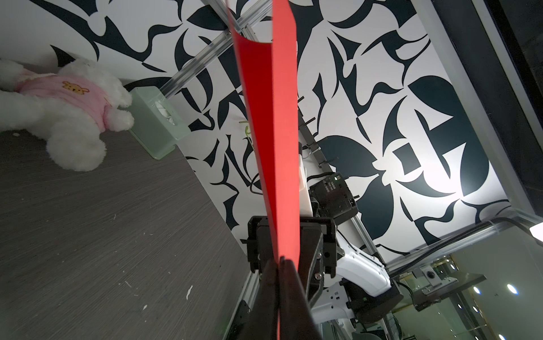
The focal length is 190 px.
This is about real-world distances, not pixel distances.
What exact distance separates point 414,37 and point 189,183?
0.916 metres

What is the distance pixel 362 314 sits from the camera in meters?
0.419

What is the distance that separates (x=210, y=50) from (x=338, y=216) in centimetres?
73.9

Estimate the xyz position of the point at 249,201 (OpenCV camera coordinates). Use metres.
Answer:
(-0.115, 0.150, 0.812)

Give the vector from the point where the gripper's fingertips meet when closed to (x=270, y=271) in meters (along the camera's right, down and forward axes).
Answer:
(-0.003, -0.006, -0.012)

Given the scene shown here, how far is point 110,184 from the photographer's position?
1.479ft

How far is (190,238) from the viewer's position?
58.0cm

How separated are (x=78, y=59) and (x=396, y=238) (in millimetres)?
1080

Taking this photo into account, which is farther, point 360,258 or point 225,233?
point 225,233

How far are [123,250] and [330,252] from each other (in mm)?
446

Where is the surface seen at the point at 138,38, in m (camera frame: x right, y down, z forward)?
(-0.383, -0.324, 0.523)

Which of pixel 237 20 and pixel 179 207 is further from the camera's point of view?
pixel 237 20

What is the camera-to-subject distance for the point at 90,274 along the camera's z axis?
0.344 meters

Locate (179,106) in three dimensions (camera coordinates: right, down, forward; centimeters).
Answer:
(-40.9, -22.7, 79.4)

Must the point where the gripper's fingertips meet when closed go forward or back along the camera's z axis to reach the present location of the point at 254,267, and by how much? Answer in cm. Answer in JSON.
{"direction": "forward", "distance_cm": 11.7}

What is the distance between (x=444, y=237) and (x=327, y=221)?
0.775 metres

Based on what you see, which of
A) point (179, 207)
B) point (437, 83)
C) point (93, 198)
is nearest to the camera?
point (93, 198)

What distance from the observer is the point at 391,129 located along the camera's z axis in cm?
68.4

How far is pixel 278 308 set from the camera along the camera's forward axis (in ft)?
0.224

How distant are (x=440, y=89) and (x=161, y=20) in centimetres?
89.3

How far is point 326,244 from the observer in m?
0.207

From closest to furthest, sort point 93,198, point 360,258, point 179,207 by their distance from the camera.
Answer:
point 360,258 < point 93,198 < point 179,207

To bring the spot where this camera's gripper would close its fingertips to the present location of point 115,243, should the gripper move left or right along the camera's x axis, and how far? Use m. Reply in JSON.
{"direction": "left", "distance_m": 0.343}

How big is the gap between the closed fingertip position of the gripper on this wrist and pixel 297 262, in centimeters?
3.7

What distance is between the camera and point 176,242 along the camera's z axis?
0.530 meters

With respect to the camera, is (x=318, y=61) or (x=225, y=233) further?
(x=225, y=233)

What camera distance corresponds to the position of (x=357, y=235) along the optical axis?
2.473 feet
